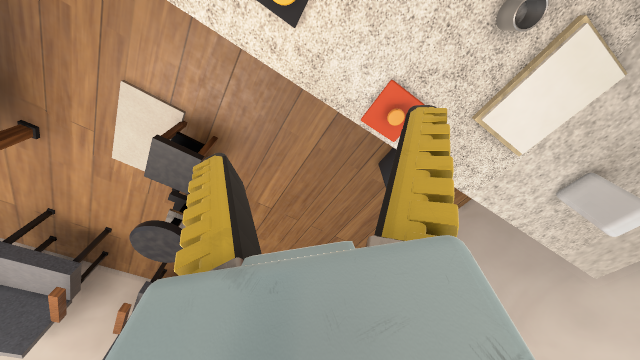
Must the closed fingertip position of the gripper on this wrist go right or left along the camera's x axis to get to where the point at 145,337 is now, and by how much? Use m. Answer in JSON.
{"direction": "left", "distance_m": 0.034}

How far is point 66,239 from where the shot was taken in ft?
7.516

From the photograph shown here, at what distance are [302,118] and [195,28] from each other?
0.777 m

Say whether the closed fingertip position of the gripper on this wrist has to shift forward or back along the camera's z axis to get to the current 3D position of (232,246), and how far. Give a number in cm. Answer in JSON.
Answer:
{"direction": "back", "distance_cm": 6.1}

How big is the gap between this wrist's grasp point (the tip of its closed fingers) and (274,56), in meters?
0.511

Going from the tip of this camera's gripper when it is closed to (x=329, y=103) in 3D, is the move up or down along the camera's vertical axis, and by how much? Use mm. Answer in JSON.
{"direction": "up", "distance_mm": 192}

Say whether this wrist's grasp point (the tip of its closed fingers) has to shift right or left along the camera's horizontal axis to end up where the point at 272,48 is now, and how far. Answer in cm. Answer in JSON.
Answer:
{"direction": "left", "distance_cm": 11.2}

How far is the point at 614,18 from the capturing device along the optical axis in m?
0.508

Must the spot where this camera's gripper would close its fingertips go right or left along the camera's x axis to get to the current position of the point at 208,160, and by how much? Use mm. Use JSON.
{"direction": "left", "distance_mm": 63}

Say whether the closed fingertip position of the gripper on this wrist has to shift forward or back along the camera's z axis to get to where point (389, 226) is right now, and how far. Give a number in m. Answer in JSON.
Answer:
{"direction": "back", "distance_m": 0.072}

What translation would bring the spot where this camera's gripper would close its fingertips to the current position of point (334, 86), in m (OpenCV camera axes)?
(0.041, -0.228, 0.451)

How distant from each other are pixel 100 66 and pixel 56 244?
2.180 metres

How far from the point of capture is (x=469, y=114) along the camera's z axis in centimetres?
63.5

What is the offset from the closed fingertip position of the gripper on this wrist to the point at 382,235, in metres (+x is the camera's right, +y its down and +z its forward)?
(0.021, 0.035, -0.072)

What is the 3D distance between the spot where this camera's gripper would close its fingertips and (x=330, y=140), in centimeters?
155.0

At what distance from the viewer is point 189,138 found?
1.499 m

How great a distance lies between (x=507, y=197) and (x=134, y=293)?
3489 mm

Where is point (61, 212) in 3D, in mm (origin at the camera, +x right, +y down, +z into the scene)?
(-2387, 300, 2073)

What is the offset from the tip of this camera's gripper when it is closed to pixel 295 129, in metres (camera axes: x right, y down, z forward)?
(-0.173, -0.344, 1.472)

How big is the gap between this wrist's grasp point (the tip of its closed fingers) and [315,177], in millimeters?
1716
